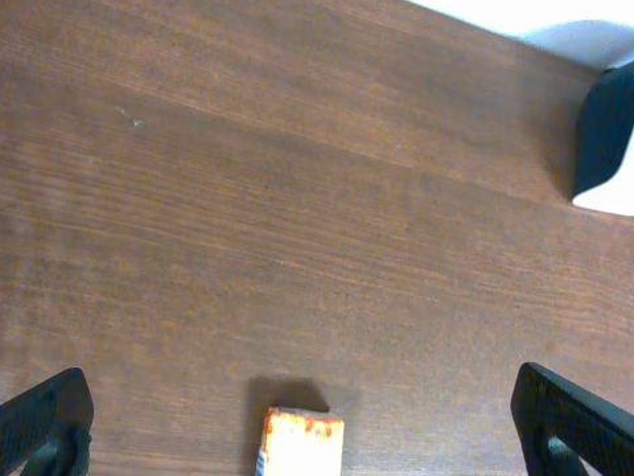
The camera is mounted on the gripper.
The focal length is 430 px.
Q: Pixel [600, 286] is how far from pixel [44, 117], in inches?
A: Best guess: 19.0 inches.
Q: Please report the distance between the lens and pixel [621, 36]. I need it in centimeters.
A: About 37.9 centimeters from the camera.
